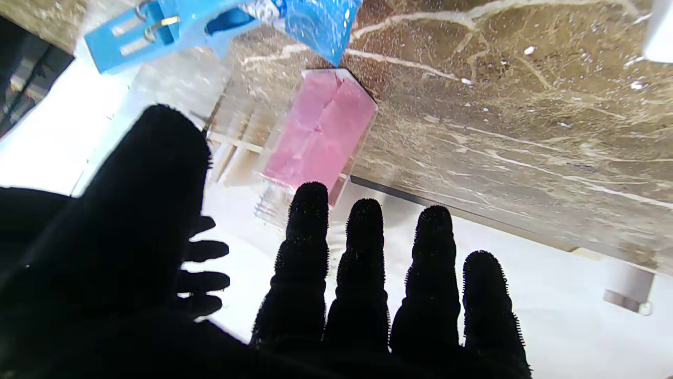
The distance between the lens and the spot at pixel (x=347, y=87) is 22.6 centimeters.
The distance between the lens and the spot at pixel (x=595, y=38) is 12.0 centimeters.
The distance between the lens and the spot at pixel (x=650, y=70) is 12.2 centimeters.
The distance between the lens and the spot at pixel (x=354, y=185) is 73.7 centimeters.
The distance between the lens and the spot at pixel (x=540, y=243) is 53.3 centimeters.
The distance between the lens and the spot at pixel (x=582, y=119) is 16.8 centimeters.
